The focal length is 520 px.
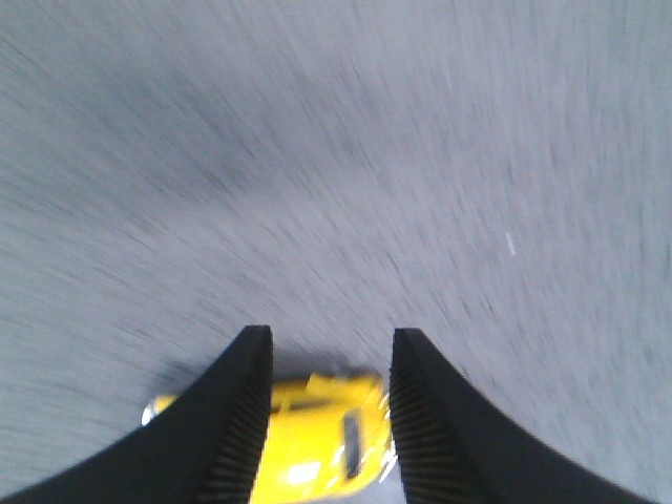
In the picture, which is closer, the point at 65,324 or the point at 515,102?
the point at 65,324

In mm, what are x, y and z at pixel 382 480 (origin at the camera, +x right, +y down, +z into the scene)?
(24, 114, 247)

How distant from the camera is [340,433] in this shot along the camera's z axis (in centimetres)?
22.4

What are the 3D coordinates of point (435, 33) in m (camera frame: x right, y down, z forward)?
(0.050, -0.101, 0.255)

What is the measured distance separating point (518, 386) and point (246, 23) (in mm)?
218

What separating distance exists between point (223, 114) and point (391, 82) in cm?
8.3

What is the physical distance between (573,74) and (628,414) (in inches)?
6.80

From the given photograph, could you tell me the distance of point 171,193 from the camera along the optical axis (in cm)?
24.1

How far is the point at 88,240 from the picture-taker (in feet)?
0.776

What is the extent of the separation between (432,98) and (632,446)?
20.0 centimetres

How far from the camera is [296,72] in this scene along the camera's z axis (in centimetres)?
24.8

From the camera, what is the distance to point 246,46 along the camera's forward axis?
0.245m

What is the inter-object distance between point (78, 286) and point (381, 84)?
0.170 meters

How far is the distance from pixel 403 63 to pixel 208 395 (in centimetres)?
21.1

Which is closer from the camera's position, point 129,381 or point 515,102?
point 129,381

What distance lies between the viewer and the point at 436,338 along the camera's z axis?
252 mm

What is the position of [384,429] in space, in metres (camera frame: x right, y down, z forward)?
(0.024, 0.087, 0.238)

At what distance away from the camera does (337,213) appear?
0.249m

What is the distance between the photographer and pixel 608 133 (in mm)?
265

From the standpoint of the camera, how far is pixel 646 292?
26.4cm
